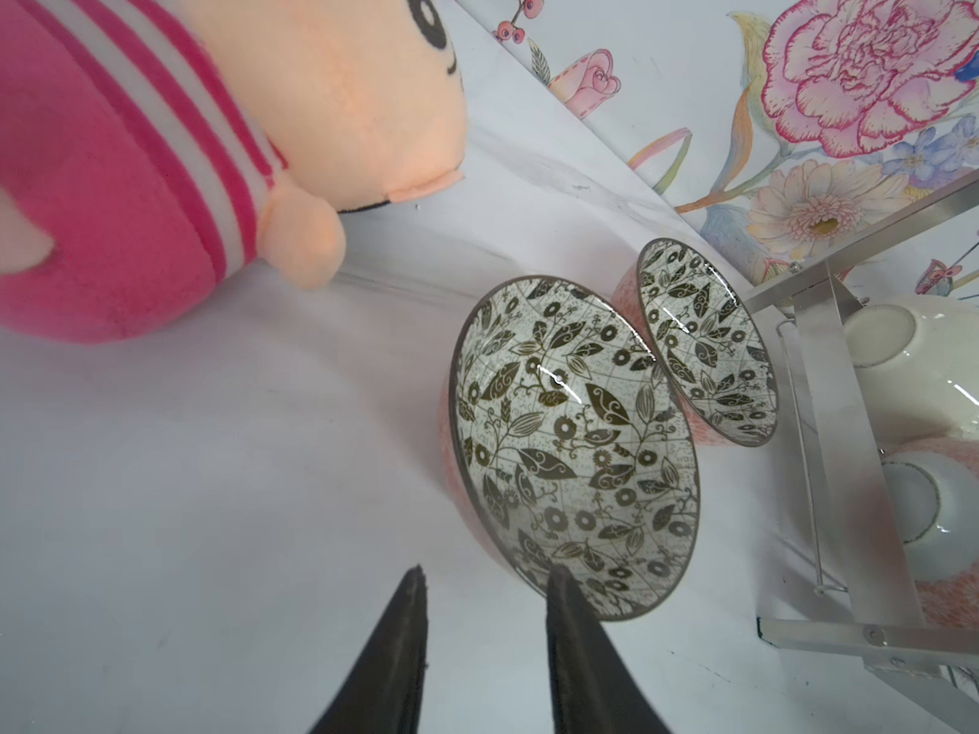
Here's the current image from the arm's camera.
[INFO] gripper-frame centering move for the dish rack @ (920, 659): right by 20.2 cm, then down by 11.5 cm
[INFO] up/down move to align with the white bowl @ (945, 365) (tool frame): down by 3.6 cm
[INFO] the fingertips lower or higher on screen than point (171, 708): higher
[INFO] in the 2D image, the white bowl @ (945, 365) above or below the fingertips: above
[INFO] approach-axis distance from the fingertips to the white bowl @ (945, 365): 16.9 cm
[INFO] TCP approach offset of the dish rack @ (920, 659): 4.8 cm
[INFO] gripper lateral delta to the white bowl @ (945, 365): right by 29.6 cm
